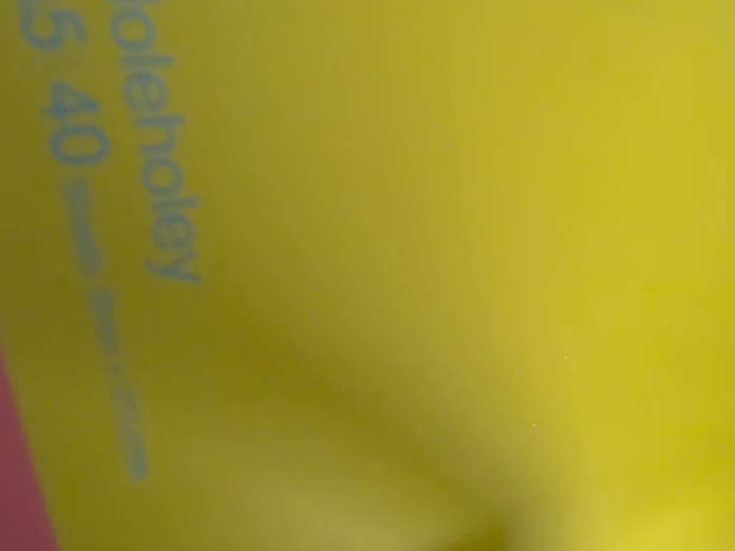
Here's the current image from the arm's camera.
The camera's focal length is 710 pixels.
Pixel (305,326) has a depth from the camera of 0.081m.
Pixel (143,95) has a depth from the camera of 0.071m.
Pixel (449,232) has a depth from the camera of 0.086m.
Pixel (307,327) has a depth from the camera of 0.081m.
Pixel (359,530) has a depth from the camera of 0.089m.
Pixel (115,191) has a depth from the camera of 0.072m.
